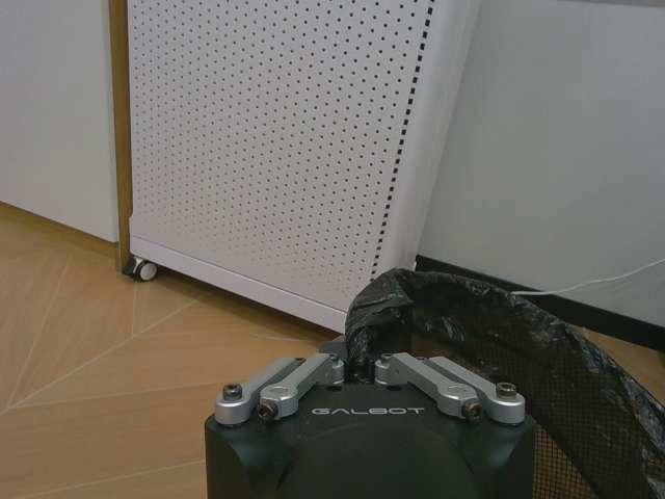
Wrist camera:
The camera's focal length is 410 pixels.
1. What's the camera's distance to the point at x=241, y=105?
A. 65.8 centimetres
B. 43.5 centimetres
A.
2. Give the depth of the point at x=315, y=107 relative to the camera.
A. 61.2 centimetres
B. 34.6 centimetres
A.
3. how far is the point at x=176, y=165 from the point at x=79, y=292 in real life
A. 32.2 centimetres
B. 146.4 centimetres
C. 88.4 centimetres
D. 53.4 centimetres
A.
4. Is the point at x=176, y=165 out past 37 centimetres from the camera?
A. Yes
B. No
A.
